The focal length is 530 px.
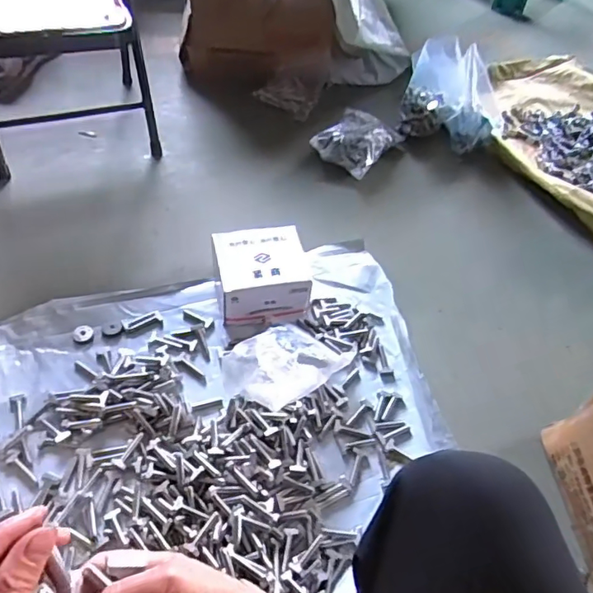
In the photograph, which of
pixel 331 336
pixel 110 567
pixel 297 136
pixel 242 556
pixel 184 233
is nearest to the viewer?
pixel 110 567

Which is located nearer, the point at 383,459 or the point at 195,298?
the point at 383,459

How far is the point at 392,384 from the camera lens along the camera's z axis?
0.833m

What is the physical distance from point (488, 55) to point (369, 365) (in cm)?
140.8

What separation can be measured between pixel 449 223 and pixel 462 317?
0.186 meters

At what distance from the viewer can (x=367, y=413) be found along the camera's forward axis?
80.0 centimetres

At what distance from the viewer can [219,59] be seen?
127.2 cm

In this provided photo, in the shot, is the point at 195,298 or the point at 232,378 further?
the point at 195,298

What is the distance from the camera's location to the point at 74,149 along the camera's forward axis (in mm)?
1128

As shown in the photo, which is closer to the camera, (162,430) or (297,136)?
(162,430)

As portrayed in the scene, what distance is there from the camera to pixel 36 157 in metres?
1.104

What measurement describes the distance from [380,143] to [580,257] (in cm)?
46.6

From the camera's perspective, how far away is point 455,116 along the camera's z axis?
1227 mm

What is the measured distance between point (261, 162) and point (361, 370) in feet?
1.981

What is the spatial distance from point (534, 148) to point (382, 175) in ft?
1.310

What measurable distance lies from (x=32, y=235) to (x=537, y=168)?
107.3 cm

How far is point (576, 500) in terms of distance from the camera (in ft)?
2.292

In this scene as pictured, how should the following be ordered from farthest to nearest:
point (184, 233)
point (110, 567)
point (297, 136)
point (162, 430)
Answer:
point (297, 136) > point (184, 233) > point (162, 430) > point (110, 567)

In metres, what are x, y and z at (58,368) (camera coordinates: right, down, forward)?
(-0.360, 0.108, 0.794)

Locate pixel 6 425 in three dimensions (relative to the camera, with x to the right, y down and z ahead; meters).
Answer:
(-0.409, 0.181, 0.739)

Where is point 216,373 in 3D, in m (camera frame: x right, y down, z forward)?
(-0.124, 0.119, 0.816)

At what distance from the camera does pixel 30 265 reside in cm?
94.8

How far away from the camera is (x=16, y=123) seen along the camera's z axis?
1177mm
